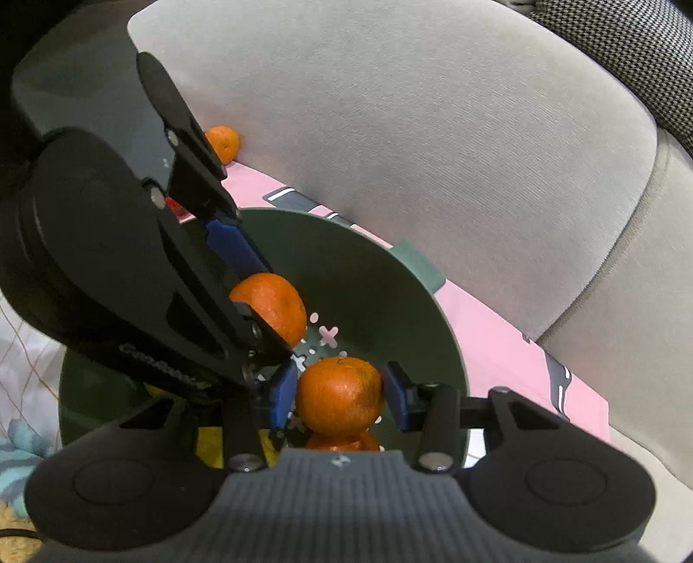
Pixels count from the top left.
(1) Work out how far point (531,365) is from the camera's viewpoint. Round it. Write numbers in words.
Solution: twenty-five centimetres
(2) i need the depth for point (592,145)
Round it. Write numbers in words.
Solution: twenty centimetres
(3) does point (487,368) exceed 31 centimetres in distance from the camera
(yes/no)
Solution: no
